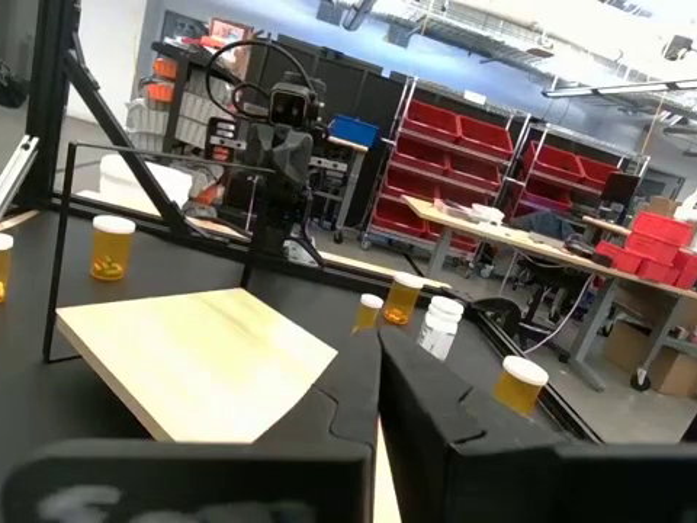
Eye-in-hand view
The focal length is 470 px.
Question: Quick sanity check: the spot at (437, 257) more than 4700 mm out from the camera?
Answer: no

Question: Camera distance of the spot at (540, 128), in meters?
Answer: roughly 4.849 m

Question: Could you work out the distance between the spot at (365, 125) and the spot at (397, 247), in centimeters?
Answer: roughly 137.6 cm

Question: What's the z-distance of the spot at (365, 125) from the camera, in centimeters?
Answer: roughly 464.2 cm

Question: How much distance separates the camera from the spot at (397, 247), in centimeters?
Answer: roughly 523.5 cm

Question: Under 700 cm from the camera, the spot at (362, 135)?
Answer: yes

